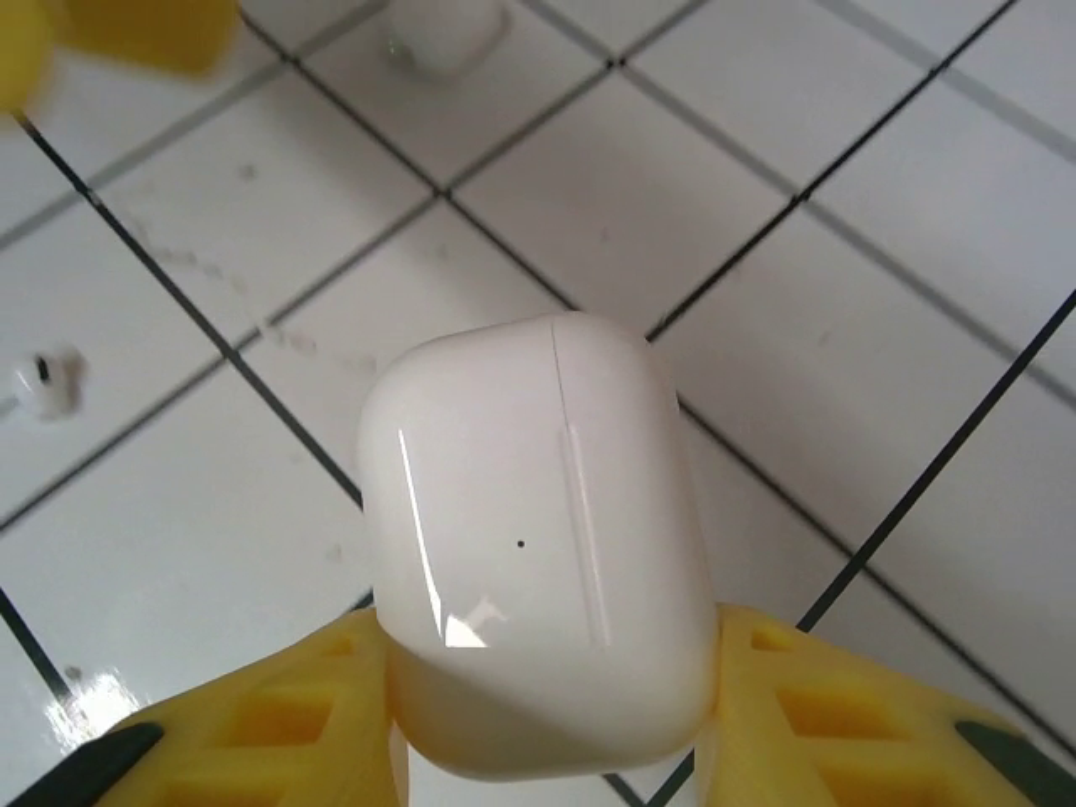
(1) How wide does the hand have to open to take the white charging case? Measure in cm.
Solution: Looks like 4.1 centimeters.
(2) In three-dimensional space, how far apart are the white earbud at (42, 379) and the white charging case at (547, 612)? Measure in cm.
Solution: It comes to 22.8 centimeters.
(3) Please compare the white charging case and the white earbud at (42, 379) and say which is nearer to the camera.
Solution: The white charging case is in front.
